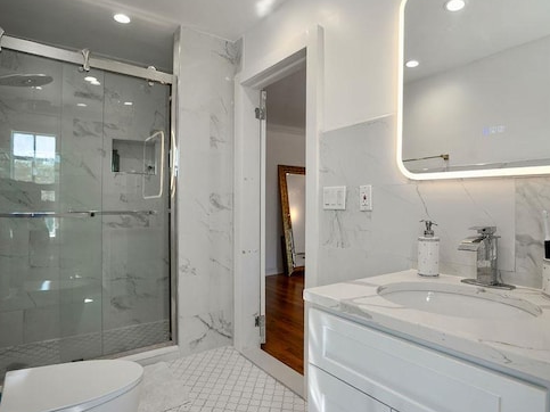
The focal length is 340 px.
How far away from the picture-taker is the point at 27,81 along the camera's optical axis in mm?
2296

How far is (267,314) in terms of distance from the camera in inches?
127

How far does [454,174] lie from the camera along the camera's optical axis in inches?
45.3

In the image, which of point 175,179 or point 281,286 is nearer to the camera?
point 175,179

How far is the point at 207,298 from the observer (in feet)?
8.03

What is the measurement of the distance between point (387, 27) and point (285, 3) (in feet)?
2.87

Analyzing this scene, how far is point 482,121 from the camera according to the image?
109 cm

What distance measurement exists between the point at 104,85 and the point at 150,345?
185 cm

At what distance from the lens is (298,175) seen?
5.20 metres

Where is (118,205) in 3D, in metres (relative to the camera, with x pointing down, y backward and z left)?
(0.00, -2.63, 1.16)

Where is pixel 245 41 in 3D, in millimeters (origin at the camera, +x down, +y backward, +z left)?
(-1166, -2436, 202)

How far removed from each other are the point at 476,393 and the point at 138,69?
2.62 meters

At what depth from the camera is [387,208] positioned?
1396 millimetres

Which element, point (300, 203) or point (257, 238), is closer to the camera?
point (257, 238)

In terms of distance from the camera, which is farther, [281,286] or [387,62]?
[281,286]

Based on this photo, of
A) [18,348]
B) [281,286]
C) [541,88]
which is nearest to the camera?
[541,88]

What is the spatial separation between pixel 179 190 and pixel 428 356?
6.47 ft

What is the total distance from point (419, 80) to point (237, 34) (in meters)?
1.62

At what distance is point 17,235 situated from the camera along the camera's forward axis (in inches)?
93.5

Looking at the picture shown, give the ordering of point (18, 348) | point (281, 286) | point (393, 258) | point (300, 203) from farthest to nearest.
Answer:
1. point (300, 203)
2. point (281, 286)
3. point (18, 348)
4. point (393, 258)

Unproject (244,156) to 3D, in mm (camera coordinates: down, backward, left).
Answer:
(-350, -2427, 210)

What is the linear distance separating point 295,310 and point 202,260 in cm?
130

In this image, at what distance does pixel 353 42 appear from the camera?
1563mm
